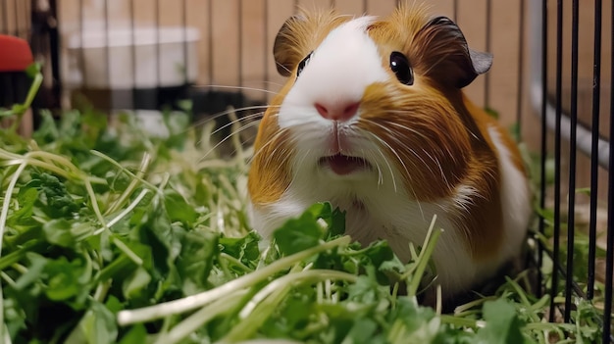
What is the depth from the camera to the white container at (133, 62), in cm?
82.0
